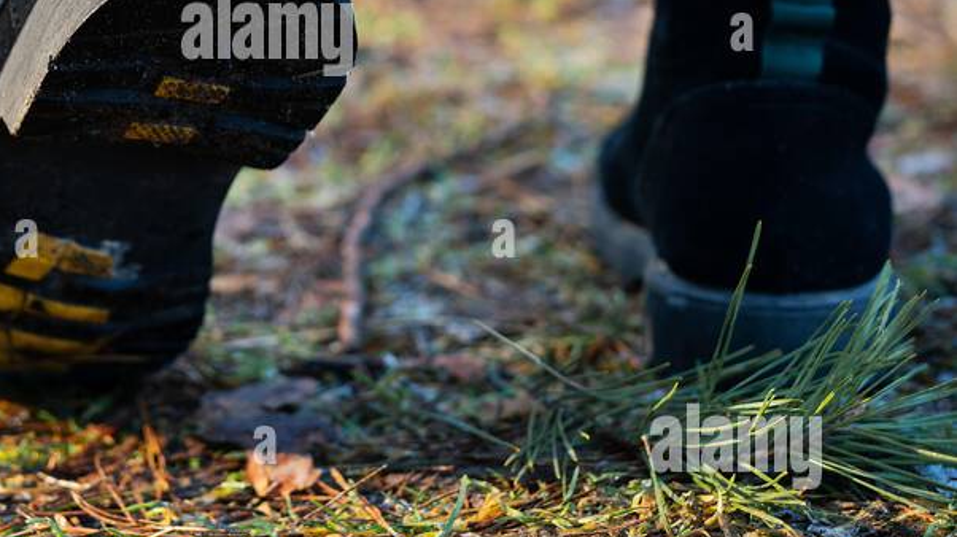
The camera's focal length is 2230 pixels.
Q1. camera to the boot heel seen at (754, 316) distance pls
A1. About 28.5 inches from the camera.

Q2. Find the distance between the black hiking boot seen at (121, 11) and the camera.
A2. Approximately 24.4 inches.

